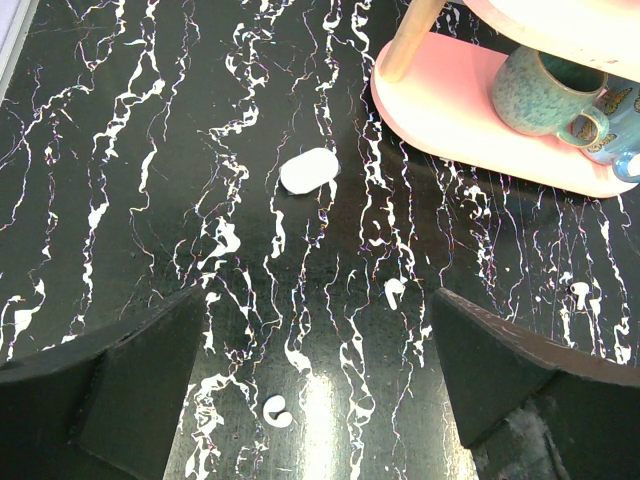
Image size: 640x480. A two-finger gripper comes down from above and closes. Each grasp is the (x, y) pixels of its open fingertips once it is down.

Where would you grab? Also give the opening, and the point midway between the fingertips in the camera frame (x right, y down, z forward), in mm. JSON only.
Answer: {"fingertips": [[294, 153], [323, 195]], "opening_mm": 59, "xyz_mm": [-14, -77, 433]}

